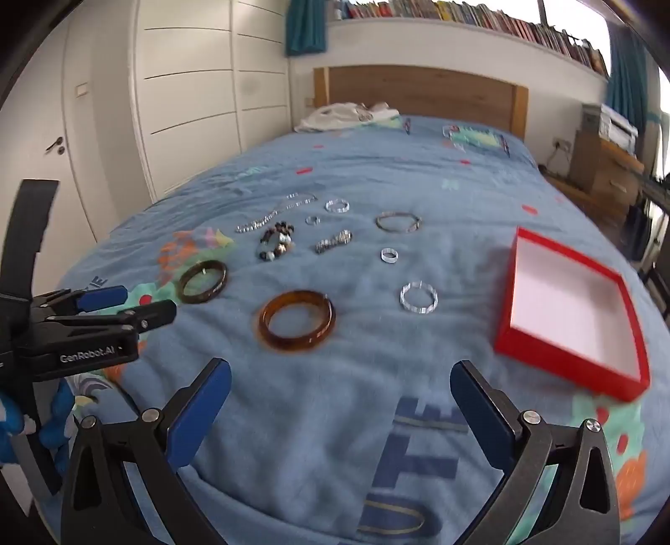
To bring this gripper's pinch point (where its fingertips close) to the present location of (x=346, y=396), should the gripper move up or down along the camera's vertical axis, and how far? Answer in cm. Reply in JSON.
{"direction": "down", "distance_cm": 4.8}

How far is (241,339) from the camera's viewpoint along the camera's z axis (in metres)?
0.229

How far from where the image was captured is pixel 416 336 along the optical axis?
0.221m

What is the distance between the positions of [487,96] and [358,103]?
935 mm

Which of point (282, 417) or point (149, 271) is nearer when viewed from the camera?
point (282, 417)

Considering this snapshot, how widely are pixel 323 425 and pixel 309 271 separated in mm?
178

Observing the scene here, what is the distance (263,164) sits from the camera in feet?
2.324

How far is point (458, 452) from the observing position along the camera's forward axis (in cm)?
14.2

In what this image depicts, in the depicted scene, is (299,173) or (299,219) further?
(299,173)

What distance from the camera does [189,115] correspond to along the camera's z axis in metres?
0.952

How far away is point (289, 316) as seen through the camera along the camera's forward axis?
0.823ft

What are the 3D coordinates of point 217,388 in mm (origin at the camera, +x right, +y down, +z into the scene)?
(-48, 40, 87)

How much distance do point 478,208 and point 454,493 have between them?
459 millimetres

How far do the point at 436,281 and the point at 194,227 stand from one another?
0.419 m

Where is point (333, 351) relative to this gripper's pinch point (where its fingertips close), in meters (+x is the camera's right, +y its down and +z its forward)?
(-0.007, 0.019, 0.087)

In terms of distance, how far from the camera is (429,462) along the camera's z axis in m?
0.142

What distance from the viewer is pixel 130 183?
912 millimetres

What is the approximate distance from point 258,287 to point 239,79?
1662mm

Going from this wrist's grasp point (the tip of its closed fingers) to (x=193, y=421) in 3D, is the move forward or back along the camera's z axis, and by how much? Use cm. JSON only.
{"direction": "back", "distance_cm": 6.4}

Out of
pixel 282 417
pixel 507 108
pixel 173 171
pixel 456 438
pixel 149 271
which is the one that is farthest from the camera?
pixel 507 108

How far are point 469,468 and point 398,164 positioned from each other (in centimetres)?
69.7

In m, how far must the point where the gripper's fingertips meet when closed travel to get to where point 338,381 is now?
0.077

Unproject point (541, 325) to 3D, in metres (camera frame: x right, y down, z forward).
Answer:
(0.217, 0.043, 0.215)

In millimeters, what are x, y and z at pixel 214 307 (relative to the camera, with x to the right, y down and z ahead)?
(-142, 23, 265)

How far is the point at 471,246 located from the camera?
0.319m

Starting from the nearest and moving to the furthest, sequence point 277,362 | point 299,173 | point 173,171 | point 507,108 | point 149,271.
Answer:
point 277,362 < point 149,271 < point 299,173 < point 173,171 < point 507,108

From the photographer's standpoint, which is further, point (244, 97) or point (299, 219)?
point (244, 97)
